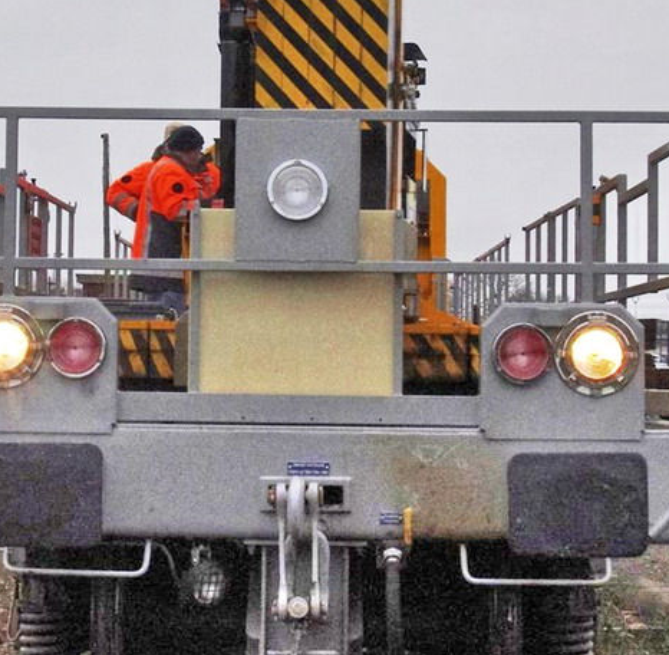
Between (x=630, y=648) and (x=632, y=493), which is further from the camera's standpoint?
(x=630, y=648)

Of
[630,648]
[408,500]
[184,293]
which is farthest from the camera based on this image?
[630,648]

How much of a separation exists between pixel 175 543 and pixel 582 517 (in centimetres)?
133

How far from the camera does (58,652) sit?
522 centimetres

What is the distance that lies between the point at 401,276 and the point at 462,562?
0.94 meters

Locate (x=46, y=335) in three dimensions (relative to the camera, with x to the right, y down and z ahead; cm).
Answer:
(-90, 2, 462)

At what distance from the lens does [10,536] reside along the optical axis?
14.8ft

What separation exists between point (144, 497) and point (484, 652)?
1381mm

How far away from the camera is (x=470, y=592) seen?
5260 millimetres

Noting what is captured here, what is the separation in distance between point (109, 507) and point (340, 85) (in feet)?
7.84

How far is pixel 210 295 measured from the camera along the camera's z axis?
4.85 meters

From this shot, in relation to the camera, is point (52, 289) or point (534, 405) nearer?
point (534, 405)

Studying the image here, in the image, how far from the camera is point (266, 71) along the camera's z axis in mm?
6211

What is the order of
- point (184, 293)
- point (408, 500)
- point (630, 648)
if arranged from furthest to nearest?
point (630, 648), point (184, 293), point (408, 500)

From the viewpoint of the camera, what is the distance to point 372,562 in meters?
5.09

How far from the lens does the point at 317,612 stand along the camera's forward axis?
176 inches

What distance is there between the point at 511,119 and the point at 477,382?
0.94 metres

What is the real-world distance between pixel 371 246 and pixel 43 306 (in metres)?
1.08

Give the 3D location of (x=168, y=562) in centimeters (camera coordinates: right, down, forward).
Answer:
(-55, 78, 495)

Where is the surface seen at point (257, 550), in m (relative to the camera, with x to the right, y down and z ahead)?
(-0.25, 0.72, 4.80)

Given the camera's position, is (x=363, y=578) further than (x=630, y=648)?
No

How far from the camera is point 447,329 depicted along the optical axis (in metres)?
5.21

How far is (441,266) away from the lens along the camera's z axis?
14.9 feet
